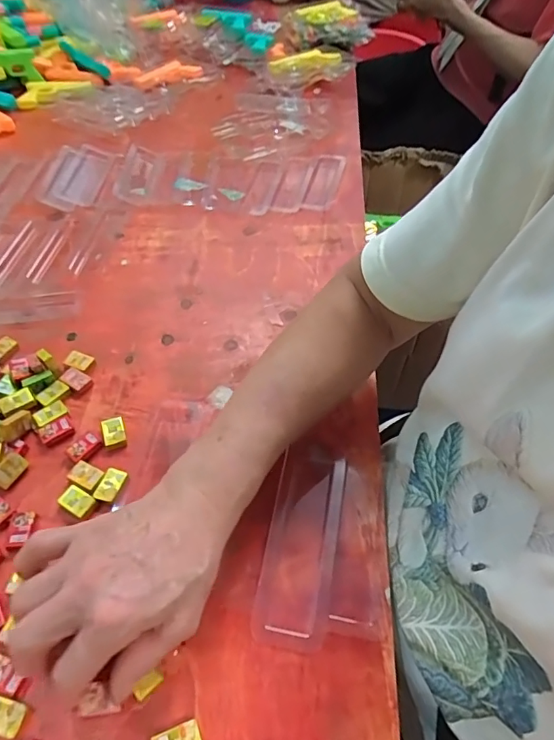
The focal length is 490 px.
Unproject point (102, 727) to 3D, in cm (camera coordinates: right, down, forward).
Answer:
(-10.0, 20.5, 28.1)

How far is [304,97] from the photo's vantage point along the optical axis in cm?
77.8

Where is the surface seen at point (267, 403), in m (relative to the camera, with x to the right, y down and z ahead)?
(-0.006, 0.022, 0.324)

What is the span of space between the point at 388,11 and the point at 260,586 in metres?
1.84

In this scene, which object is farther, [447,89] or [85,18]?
[447,89]

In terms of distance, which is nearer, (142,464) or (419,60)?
(142,464)

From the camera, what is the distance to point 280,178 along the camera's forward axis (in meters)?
0.67

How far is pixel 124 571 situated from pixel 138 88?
31.55 inches

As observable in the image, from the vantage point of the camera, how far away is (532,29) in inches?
35.25

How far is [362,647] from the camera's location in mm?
308

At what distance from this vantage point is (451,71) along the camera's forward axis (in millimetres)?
1029

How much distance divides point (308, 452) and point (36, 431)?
0.23m

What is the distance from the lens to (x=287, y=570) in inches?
13.35

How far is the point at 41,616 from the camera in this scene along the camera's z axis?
10.20 inches

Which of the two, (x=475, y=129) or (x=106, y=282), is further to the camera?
(x=475, y=129)

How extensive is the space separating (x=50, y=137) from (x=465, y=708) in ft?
2.87

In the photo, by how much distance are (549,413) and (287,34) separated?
38.25 inches

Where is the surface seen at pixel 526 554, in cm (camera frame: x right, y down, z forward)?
(12.4, 9.2, 24.3)

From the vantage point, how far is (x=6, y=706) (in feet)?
0.92

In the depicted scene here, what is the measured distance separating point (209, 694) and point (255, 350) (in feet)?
0.90

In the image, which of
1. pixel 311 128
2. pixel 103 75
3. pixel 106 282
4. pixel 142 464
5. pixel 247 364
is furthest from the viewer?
pixel 103 75

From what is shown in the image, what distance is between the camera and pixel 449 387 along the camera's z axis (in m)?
0.29

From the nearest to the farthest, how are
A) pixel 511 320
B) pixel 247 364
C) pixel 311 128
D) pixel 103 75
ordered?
pixel 511 320 < pixel 247 364 < pixel 311 128 < pixel 103 75
